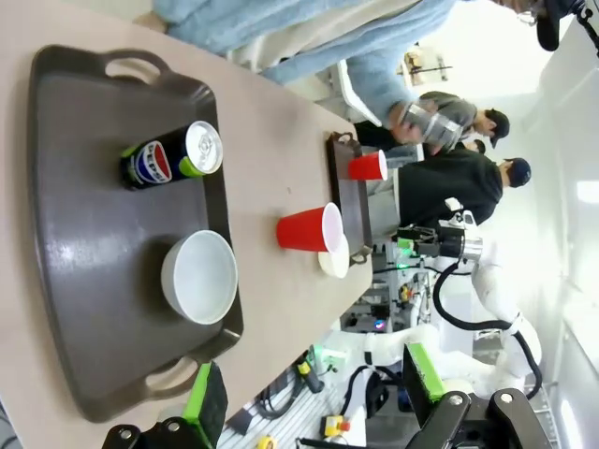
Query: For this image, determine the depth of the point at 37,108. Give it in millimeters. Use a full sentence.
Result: The distance from the camera to the point at 37,108 is 260 mm.
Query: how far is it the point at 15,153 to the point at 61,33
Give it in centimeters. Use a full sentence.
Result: Measured point to point, the point at 15,153 and the point at 61,33 are 15.2 cm apart.
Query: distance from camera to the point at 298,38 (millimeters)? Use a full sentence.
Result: Seen from the camera, the point at 298,38 lies at a depth of 587 mm.
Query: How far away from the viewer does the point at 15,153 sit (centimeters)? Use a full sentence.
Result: From where the picture was taken, the point at 15,153 is about 24.3 cm away.
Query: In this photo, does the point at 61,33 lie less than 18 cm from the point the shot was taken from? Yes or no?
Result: No
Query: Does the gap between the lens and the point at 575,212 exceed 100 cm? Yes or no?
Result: Yes
